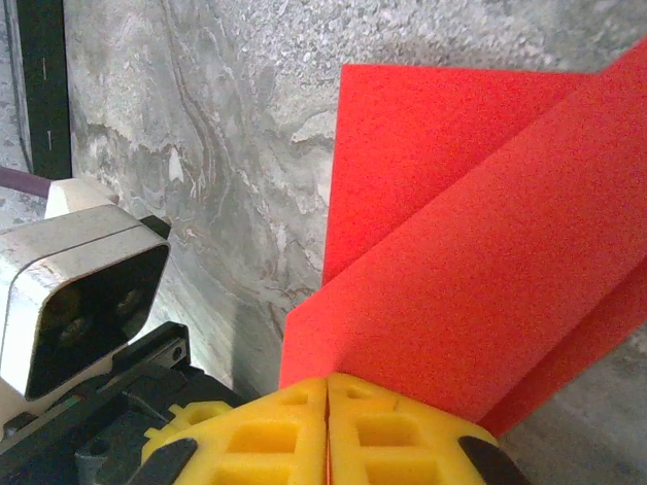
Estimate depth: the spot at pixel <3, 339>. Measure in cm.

9.6 cm or so.

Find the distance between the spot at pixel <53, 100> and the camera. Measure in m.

The camera is 0.459 m from the spot at pixel <53, 100>.

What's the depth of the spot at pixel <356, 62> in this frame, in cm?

Roughly 10.1 cm from the viewpoint.

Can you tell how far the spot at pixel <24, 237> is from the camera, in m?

0.095 m from the camera.

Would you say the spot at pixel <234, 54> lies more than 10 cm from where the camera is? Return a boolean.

true

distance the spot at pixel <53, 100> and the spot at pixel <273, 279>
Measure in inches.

Looks like 18.3 in.

